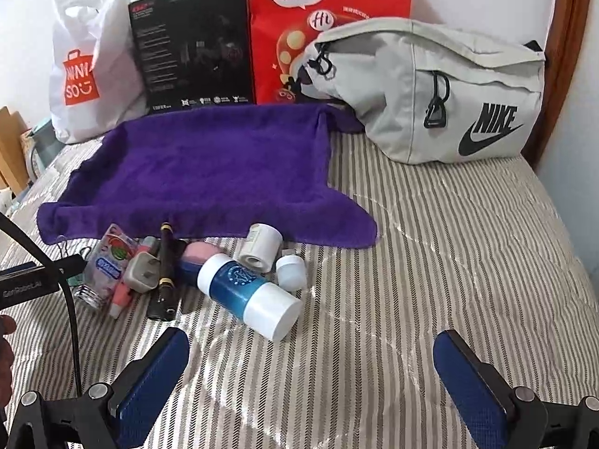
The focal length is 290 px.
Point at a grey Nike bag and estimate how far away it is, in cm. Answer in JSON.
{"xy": [431, 93], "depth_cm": 26.0}
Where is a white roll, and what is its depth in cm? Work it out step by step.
Position in the image: (263, 242)
Opposite edges: (245, 240), (276, 254)
Size in the image = sqrt((276 - 245)^2 + (254 - 240)^2) = 34 px
True size ≈ 2.8 cm
Depth = focal length * true size / size in the image = 290 * 2.8 / 34 = 23.9 cm
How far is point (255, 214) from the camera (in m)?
0.239
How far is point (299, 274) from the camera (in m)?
0.221
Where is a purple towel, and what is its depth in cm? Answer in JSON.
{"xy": [211, 171], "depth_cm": 31.9}
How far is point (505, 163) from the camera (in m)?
0.362
